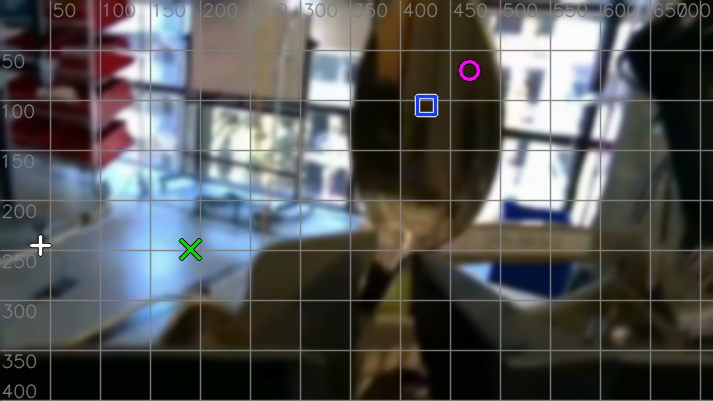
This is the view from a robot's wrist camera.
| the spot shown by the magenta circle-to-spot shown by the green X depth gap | 2.3 m |
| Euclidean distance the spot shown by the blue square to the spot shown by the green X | 2.5 m |
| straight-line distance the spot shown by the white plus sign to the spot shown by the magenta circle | 2.6 m |
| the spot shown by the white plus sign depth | 2.0 m |
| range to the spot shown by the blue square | 0.1 m |
